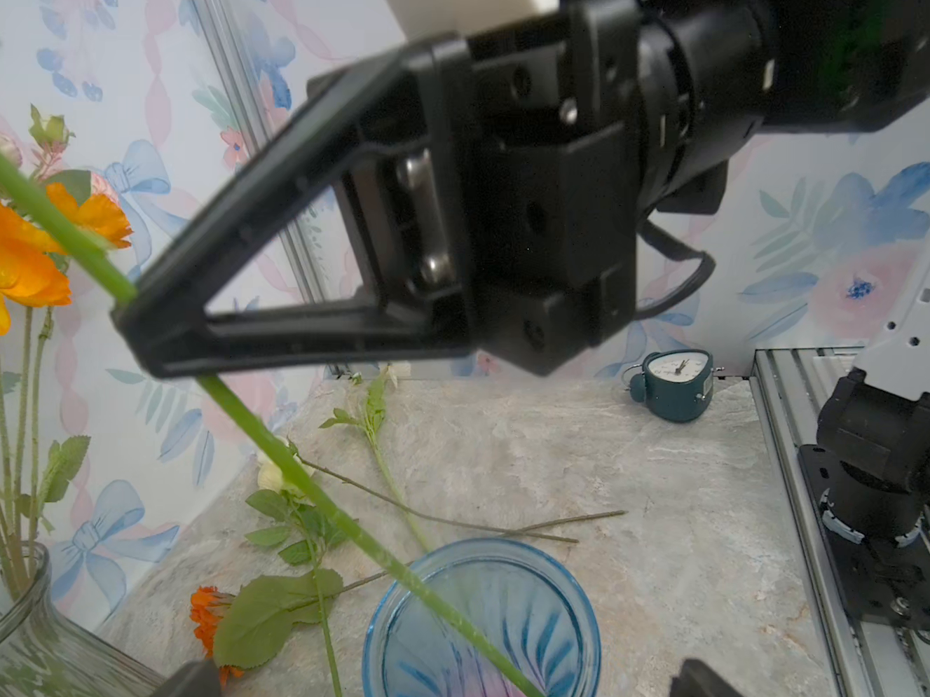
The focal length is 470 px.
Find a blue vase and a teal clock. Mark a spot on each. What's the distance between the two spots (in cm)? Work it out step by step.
Blue vase: at (545, 622), depth ≈ 21.9 cm
Teal clock: at (671, 382), depth ≈ 58.1 cm
Gap in the image plane ≈ 26.5 cm
Depth gap = 58.1 − 21.9 = 36.2 cm
Straight-line distance = √(gap in the image plane² + depth gap²) = √(26.5² + 36.2²) = 44.9 cm
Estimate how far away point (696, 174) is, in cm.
15.0
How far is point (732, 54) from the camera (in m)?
0.14
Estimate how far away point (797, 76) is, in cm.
15.3
